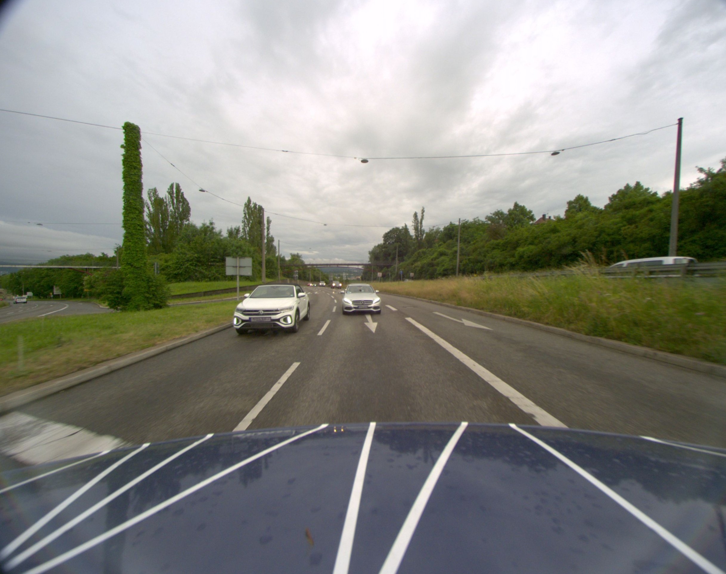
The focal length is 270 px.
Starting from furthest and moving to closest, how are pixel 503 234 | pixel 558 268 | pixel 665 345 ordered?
1. pixel 503 234
2. pixel 558 268
3. pixel 665 345

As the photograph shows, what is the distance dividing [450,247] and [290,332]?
211ft

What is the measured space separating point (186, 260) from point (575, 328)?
141 ft

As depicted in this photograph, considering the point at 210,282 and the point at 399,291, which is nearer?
the point at 399,291

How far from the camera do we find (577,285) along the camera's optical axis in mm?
9386

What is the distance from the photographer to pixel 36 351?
287 inches

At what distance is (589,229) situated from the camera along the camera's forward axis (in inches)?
1080

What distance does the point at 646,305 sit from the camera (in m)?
5.88

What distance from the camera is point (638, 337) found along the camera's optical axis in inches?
220

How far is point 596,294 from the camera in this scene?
7.78 meters

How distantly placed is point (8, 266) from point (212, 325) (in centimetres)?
8155

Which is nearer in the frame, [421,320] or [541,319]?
[541,319]

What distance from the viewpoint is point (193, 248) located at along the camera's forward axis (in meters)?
39.2

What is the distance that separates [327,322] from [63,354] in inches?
283

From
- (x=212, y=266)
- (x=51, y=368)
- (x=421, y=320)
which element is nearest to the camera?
(x=51, y=368)

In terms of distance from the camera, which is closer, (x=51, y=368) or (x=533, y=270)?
(x=51, y=368)

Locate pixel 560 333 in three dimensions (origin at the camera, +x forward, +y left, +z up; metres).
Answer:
(7.37, -5.57, -1.29)

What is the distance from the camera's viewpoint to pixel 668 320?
5.36 metres

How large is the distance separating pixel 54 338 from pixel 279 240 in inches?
2531

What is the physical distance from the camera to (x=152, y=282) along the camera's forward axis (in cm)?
1831

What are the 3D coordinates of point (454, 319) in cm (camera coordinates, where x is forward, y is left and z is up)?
(1158, -400, -141)

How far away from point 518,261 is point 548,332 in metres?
33.0

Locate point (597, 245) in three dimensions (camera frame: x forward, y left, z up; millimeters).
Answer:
(25772, -23236, 4064)
